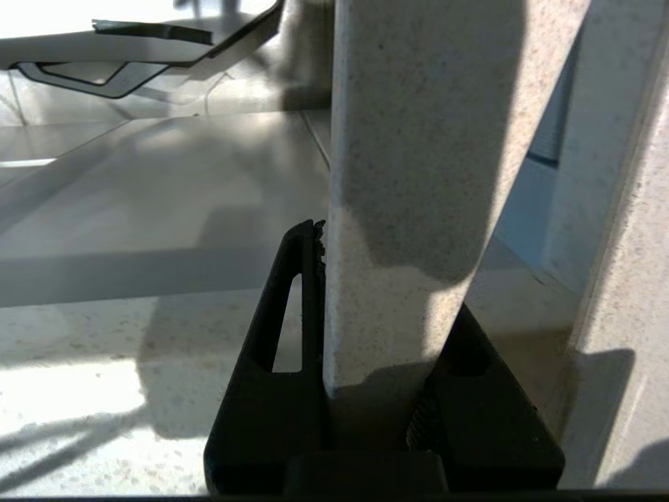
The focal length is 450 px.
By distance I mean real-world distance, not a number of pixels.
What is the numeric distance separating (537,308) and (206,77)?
0.806m

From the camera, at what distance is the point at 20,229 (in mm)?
308

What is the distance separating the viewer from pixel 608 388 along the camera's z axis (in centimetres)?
14.9

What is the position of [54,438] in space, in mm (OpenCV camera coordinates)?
(-92, 62, 140)

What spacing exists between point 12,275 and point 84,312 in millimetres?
129

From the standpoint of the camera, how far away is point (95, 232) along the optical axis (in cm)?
30.0

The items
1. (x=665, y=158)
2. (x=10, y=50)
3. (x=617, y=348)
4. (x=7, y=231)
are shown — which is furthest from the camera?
(x=10, y=50)

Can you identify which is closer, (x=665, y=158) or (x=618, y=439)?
(x=665, y=158)

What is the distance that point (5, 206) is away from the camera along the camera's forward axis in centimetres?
36.1

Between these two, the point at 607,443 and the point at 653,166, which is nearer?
the point at 653,166

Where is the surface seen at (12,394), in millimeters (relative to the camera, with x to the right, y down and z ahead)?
(-101, 45, 133)

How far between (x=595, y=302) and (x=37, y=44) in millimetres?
750

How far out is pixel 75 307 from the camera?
158mm

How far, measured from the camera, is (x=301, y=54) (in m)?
0.835

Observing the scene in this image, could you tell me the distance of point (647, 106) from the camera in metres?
0.115

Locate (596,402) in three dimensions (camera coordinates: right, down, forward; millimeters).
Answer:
(86, 50, 151)

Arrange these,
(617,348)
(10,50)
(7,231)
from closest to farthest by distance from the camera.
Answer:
(617,348)
(7,231)
(10,50)

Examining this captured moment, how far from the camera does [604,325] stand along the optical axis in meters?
0.138

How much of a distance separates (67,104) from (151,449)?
88.1 cm

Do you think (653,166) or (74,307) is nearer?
(653,166)

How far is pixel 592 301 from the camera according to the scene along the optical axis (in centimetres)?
13.7

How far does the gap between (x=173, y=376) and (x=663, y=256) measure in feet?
0.487

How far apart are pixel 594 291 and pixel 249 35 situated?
675mm
